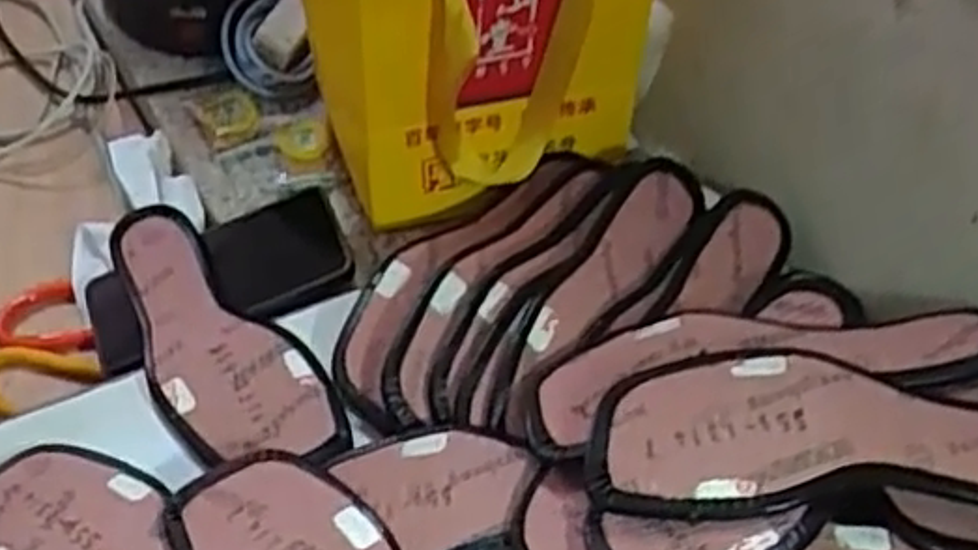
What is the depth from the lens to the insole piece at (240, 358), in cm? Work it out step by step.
Edge pixels: (119, 222), (329, 457)
Real size across the view ~ 17.8 cm
Size in pixels = sqrt((329 - 119)**2 + (457 - 222)**2) = 315 px
Focal length ~ 1110 px
Distance = focal length * real size / size in pixels = 1110 * 17.8 / 315 = 62.7 cm
